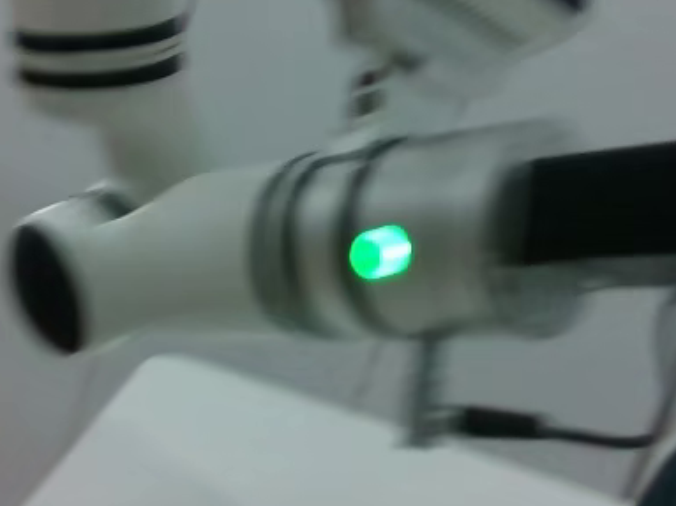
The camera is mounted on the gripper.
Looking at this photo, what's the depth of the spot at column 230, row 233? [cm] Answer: Close to 39.5 cm.
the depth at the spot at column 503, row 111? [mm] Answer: It's roughly 1256 mm from the lens.
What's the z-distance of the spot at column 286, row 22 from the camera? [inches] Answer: I'd estimate 49.8 in.
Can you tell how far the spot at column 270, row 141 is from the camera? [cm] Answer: The depth is 129.9 cm.
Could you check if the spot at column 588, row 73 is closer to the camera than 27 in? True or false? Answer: false
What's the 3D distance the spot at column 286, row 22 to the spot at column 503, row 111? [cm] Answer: approx 27.5 cm
